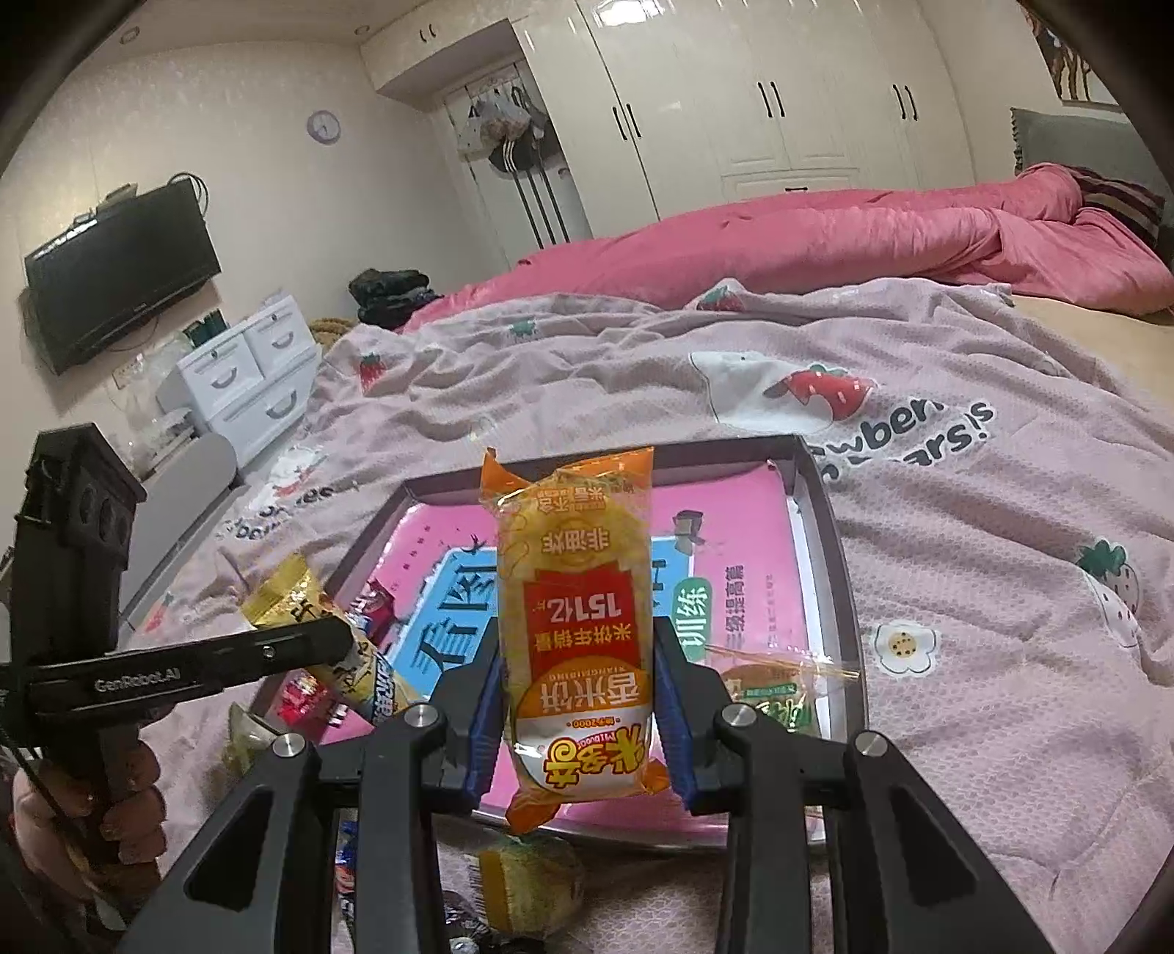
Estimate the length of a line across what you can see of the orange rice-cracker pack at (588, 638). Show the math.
Physical size ≈ 3.5 cm
Edges: (500, 641), (653, 636)
Size in pixels = √((653 - 500)² + (641 - 636)²) = 153 px
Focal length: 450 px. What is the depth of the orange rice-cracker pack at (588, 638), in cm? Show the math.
Depth = focal length × physical size / size in pixels = 450 × 3.5 / 153 = 10.3 cm
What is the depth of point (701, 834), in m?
0.116
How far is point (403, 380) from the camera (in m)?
0.596
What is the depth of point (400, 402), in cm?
56.6
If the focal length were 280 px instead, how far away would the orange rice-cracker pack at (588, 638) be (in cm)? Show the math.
Depth = focal length × physical size / size in pixels = 280 × 3.5 / 153 = 6.4 cm
